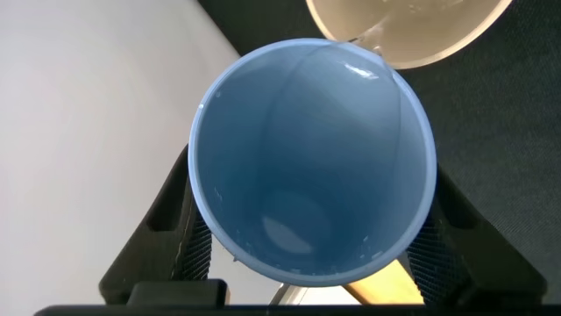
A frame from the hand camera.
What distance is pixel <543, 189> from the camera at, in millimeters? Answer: 212 mm
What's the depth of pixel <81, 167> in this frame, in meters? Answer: 0.227 m
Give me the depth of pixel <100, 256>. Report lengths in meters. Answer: 0.234 m
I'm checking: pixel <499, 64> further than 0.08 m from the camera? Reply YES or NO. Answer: YES
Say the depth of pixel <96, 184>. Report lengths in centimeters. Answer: 23.1 cm
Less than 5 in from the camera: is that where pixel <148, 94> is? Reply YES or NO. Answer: NO
